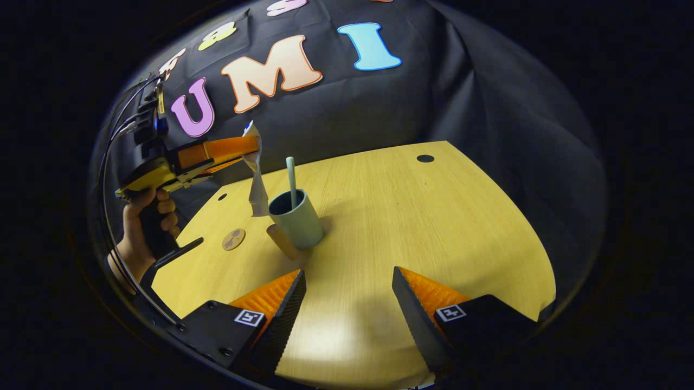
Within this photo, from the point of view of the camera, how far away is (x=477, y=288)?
161mm

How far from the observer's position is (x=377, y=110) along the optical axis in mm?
523

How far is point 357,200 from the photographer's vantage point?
15.72 inches

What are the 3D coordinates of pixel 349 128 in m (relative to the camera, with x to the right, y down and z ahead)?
(0.007, -0.287, 0.572)

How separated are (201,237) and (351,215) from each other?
20.18 inches

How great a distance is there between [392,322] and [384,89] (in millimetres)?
676

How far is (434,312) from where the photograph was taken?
68 mm

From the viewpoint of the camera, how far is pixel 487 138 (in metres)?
0.514

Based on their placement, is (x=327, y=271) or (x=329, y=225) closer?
(x=327, y=271)

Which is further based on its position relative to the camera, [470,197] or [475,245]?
[470,197]

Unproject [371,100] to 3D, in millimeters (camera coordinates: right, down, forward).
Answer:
(80, -382, 497)

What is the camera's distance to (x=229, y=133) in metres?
0.548

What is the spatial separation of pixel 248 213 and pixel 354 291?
41.4cm

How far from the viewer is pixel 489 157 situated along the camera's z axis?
1.826 feet

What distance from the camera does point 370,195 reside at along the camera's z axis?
0.404m

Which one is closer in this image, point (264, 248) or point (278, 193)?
point (264, 248)

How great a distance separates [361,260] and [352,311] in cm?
9.6

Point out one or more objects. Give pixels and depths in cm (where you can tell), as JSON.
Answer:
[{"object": "round cork coaster", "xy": [233, 239], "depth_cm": 37.3}, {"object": "yellow wooden desktop", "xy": [406, 216], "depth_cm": 31.9}, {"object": "grey-green cup", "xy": [297, 219], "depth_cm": 26.8}, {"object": "crimped white toothpaste tube", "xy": [255, 179]}]
